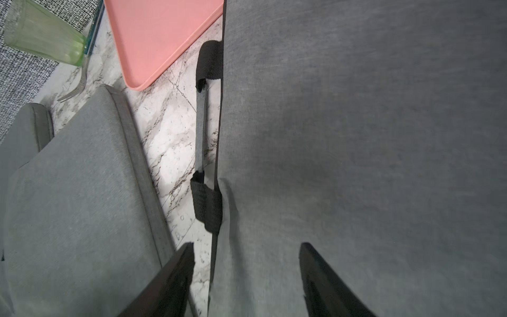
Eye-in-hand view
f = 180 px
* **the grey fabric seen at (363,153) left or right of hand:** Right.
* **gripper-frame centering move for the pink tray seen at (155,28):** 15cm to the left, 13cm up.
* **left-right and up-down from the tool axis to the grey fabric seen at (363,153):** 8cm to the right, 4cm up.
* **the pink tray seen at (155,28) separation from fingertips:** 34cm.
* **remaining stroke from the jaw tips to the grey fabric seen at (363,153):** 5cm.
